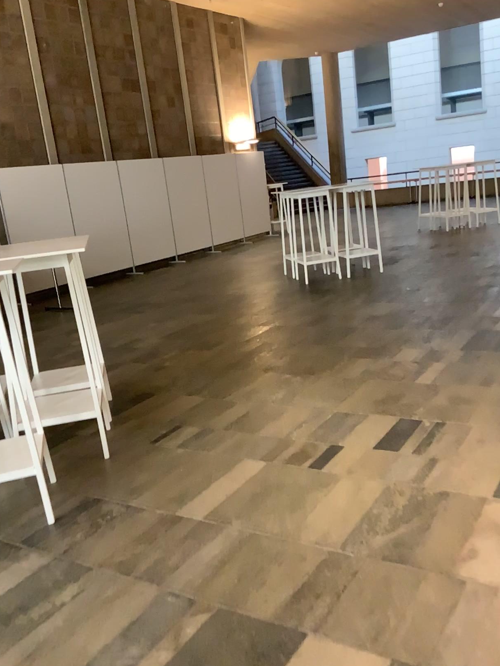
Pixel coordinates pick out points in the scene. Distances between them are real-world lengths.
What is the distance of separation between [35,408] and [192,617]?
5.40ft

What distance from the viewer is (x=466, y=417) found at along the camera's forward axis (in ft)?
11.8

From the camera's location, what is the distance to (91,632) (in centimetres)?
222

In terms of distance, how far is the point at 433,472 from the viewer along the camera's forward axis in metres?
3.04

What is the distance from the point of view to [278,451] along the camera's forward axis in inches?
138

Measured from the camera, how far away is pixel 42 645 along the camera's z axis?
7.16ft

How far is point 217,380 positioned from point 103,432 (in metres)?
1.14

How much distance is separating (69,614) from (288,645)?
0.81m

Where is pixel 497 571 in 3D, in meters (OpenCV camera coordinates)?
(0.87, 0.84, 2.28)

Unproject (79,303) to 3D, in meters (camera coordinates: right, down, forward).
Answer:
(-0.97, -0.17, 3.72)

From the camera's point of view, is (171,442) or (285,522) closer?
(285,522)

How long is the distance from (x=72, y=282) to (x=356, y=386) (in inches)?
76.1

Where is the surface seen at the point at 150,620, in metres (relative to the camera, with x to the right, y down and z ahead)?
(-0.34, 0.99, 2.24)

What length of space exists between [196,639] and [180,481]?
1.18 meters

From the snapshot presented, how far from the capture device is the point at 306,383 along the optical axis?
451cm

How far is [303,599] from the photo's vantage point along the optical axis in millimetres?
2258

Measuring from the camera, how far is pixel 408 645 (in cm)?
199

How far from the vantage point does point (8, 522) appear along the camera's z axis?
3.05 meters

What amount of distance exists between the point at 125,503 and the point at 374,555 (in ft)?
4.11
